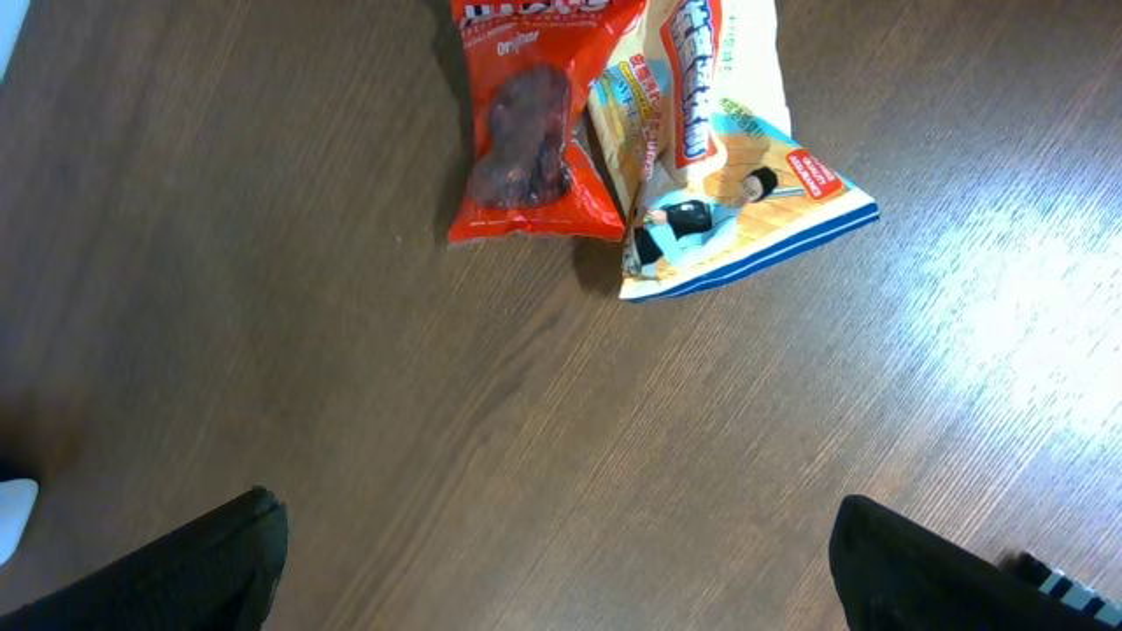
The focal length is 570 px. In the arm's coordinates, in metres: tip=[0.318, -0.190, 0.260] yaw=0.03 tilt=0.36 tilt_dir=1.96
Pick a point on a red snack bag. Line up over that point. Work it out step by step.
Red snack bag: pixel (528, 123)
Spot straight below the gripper: (614, 330)
Gap right in the image ≈ -0.045 m
Gap up in the image ≈ 0.117 m
Image right, in the arm's axes = (cos(yaw), sin(yaw)) = (cos(0.03), sin(0.03)) = (1.000, 0.030)
Image up, in the arm's axes = (-sin(yaw), cos(yaw)) = (-0.030, 1.000)
Move = gap right × image right + gap up × image up = -0.045 × (1.000, 0.030) + 0.117 × (-0.030, 1.000) = (-0.049, 0.116) m
New position = tip + move = (0.318, -0.190) + (-0.049, 0.116) = (0.269, -0.074) m
Length of the move = √((-0.049)² + 0.116²) = 0.126 m
Lined up to begin with (within 0.02 m)? 0.126 ≥ 0.02, so no
